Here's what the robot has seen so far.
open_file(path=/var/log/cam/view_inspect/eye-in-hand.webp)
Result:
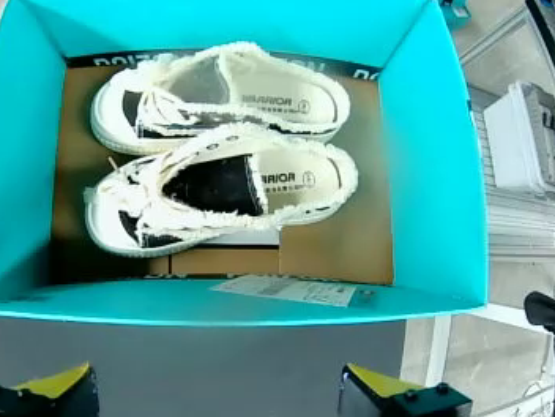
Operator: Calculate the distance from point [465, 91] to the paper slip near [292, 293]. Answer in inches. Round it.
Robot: 9
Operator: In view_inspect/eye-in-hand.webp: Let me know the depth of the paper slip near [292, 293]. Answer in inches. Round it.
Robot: 10
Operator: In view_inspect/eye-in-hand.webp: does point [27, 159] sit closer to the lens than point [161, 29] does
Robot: Yes.
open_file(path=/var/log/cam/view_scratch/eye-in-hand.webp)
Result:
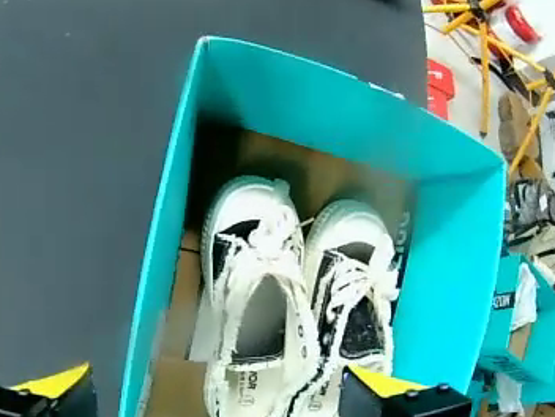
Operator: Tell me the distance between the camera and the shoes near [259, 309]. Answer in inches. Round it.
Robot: 11
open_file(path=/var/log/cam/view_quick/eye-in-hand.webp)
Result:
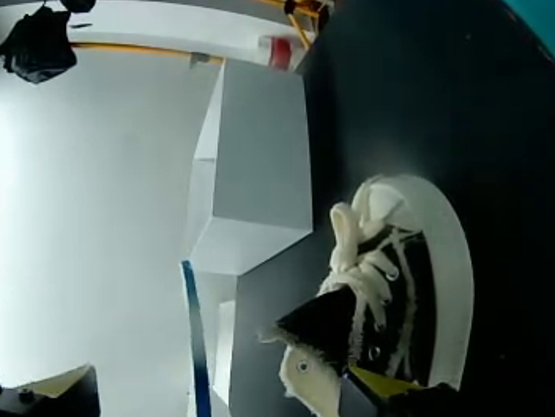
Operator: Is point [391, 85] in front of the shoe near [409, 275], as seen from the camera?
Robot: No.
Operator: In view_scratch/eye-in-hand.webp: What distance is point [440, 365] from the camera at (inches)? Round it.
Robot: 11
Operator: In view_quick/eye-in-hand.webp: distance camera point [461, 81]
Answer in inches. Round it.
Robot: 9
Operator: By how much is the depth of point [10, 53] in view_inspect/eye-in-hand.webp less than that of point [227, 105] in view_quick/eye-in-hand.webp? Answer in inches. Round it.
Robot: 11
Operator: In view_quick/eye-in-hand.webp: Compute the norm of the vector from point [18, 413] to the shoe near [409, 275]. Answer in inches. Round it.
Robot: 8
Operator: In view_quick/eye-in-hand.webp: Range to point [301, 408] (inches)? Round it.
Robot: 15
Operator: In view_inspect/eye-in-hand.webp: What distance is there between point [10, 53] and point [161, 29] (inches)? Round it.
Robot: 6
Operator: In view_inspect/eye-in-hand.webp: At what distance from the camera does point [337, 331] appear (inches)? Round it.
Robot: 14
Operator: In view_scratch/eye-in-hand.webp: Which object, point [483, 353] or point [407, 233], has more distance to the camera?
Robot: point [483, 353]
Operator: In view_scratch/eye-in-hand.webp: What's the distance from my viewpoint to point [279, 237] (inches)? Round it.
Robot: 11
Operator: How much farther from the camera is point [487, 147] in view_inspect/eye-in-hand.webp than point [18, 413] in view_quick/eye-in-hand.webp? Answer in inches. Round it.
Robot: 45
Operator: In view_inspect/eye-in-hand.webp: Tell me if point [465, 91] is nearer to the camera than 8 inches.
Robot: No.
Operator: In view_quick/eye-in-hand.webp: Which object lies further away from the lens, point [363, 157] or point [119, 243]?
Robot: point [119, 243]
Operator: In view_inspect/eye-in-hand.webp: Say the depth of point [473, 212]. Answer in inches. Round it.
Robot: 10
